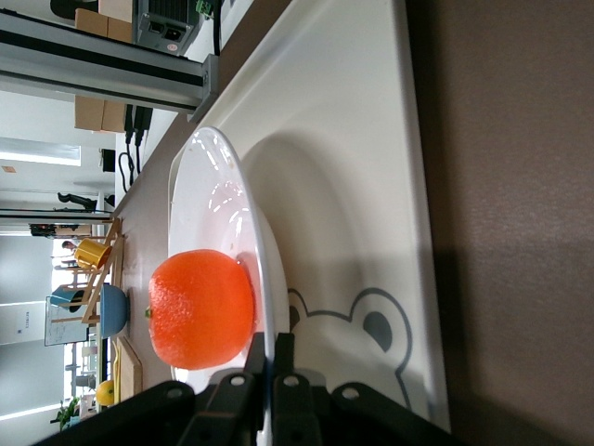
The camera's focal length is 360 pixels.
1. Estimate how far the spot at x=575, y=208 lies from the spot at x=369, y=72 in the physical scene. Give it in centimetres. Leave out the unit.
10.0
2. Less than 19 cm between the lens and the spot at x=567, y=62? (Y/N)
Y
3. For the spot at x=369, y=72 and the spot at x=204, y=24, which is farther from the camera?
spot at x=204, y=24
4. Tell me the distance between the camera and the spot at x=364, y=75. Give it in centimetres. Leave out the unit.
16.2
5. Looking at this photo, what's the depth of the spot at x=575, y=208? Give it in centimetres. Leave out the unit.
9.3
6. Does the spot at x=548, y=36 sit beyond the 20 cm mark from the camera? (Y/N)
N
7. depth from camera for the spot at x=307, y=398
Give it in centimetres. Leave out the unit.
10.9
